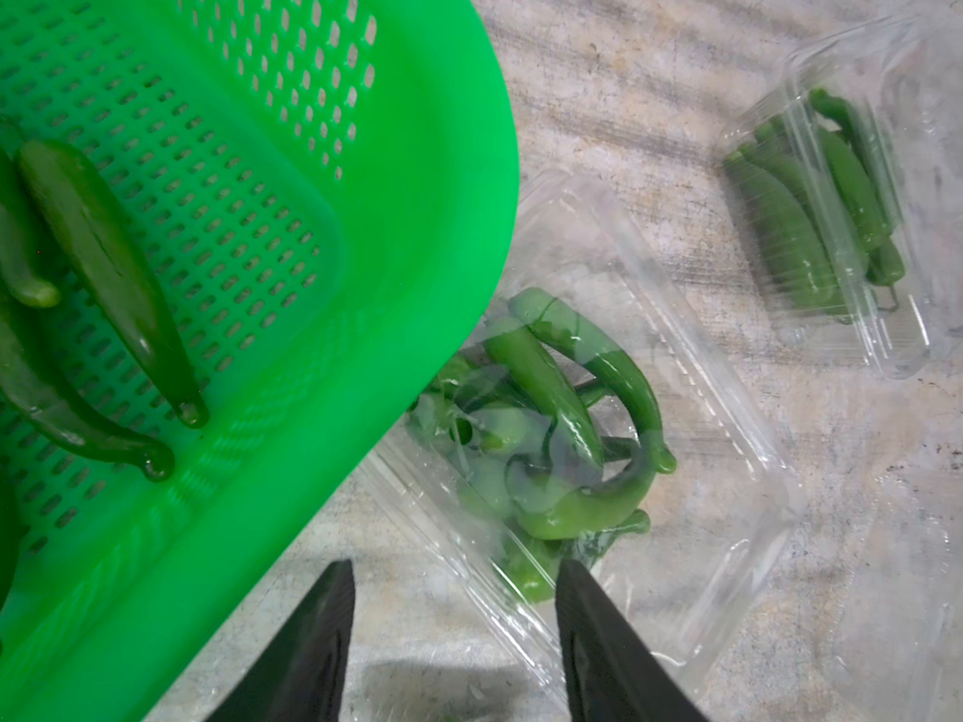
Suppose a hand presses on the camera-view left side of the small green pepper @ (74, 198) and shoves it sideways; will the small green pepper @ (74, 198) go away from the gripper or toward the gripper?
=> toward the gripper
Would it be wrong to say the part of the green basket @ (298, 135) is in the left half of the picture?
=> no
If the camera pans right, does the green basket @ (298, 135) leave the frame earlier or later than whatever is at the centre right now?
=> earlier
